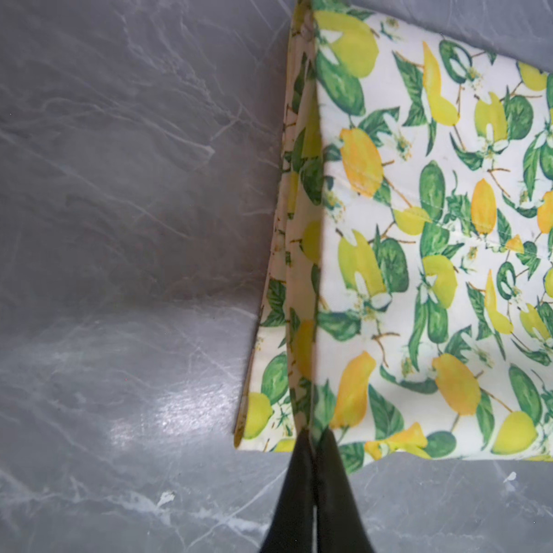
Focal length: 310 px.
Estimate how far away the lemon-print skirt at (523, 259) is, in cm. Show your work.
Real size ≈ 18.7 cm
Edge pixels: (497, 458), (549, 73)
Size in the image = √((549 - 497)² + (458 - 73)²) = 388 px
Distance = focal length · real size / size in the image = 310 · 18.7 / 388 = 14.9 cm
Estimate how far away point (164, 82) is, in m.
0.125
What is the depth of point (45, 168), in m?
0.115
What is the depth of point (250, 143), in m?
0.139
